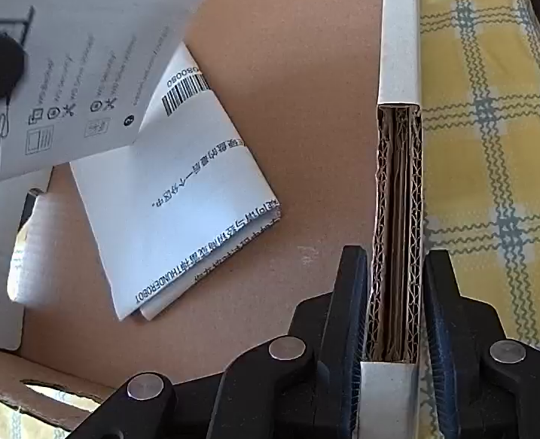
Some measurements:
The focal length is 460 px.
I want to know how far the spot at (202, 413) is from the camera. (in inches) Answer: 3.1
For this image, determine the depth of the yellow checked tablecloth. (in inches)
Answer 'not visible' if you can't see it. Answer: 6.1
